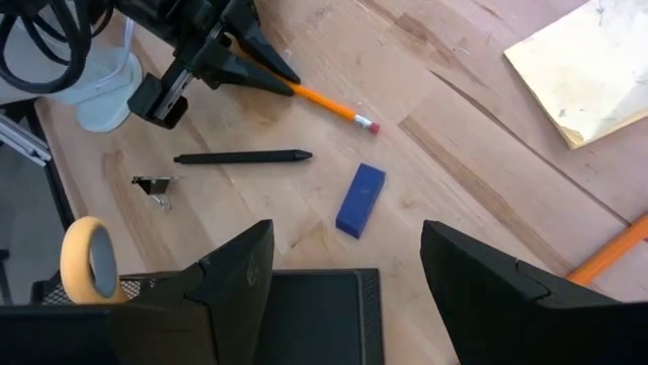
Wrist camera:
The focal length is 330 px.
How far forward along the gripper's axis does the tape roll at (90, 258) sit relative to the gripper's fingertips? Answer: About 2.8 cm
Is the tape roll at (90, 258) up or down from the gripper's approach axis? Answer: Down
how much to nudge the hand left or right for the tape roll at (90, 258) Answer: 11.3 cm to the left
